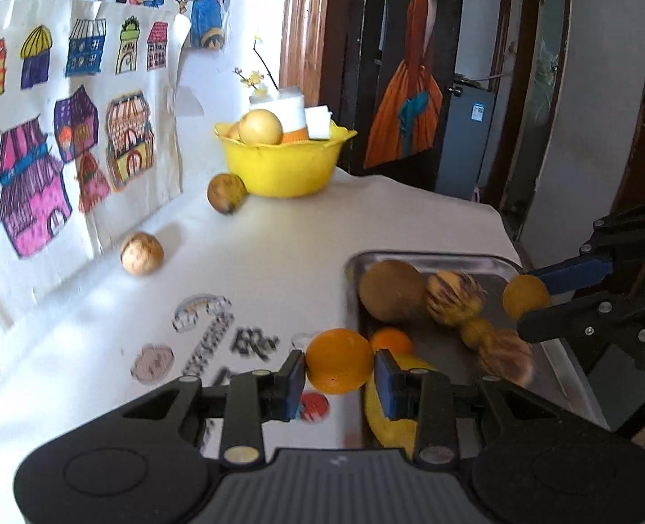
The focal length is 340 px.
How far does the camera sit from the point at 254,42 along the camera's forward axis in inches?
18.96

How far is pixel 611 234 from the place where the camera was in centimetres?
14.5

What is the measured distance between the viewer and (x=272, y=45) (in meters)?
0.498

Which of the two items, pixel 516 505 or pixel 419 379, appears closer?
pixel 516 505

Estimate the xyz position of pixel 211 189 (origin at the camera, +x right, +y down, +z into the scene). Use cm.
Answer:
(-15.0, -9.8, 42.7)

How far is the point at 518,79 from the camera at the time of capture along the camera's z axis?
174.9 centimetres

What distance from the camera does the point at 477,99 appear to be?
157.4 centimetres

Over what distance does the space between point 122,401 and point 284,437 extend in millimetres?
122

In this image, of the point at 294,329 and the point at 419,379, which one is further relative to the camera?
the point at 294,329

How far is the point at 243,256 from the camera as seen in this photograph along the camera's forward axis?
362 millimetres

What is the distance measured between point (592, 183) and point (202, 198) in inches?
49.31

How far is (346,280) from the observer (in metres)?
0.325

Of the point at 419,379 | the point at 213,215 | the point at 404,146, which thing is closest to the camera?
the point at 419,379

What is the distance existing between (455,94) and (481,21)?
115.5cm

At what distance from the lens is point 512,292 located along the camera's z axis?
0.510 feet

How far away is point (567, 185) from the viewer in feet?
3.582

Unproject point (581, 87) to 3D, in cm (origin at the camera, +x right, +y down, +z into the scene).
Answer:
(105.9, -75.2, 93.1)

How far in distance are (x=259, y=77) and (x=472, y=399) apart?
536 millimetres

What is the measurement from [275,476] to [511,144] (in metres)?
2.507

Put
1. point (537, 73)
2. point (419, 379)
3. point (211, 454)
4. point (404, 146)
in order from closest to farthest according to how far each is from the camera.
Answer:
point (419, 379), point (211, 454), point (404, 146), point (537, 73)

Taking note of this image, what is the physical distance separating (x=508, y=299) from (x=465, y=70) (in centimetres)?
237.4

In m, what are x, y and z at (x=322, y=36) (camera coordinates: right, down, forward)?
(-0.005, -0.394, 0.486)

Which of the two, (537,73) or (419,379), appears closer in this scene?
(419,379)
